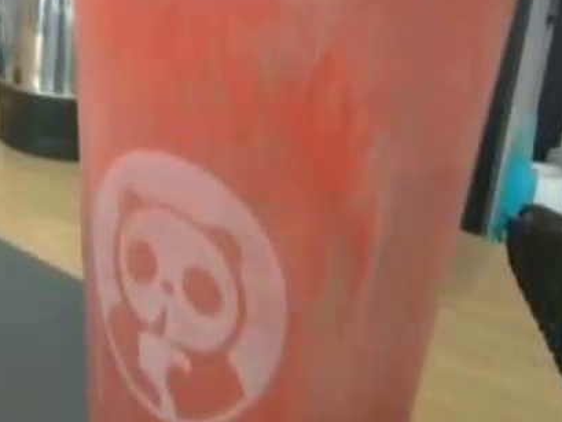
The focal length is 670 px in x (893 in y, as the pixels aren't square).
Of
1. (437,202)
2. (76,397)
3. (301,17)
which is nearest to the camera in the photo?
(301,17)

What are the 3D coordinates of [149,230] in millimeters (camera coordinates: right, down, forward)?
(-20, 2, 101)

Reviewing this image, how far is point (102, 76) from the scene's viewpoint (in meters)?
0.103

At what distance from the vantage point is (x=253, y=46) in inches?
3.40

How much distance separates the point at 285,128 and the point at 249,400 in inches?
1.35

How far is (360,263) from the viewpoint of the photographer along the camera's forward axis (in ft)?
0.322

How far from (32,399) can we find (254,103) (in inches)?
9.56

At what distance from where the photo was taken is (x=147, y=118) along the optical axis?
95mm

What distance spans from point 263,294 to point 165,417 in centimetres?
2.6

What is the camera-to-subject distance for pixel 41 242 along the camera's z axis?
1.394 feet

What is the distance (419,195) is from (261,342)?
2.8cm

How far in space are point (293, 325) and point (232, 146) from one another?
0.022 m

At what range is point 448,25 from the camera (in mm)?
93

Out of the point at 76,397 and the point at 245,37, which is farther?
the point at 76,397

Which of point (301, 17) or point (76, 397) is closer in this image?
point (301, 17)

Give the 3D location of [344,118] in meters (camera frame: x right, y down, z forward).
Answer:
(0.008, -0.009, 0.090)

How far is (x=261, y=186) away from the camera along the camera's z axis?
0.092 metres

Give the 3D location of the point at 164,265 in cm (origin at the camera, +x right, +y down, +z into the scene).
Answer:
(-1.8, 0.6, 10.1)

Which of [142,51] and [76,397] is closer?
[142,51]

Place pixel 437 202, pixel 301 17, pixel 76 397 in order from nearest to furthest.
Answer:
1. pixel 301 17
2. pixel 437 202
3. pixel 76 397

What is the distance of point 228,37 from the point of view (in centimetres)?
8.7

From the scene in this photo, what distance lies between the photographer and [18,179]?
1.671 feet

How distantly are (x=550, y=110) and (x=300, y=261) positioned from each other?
3.878 feet
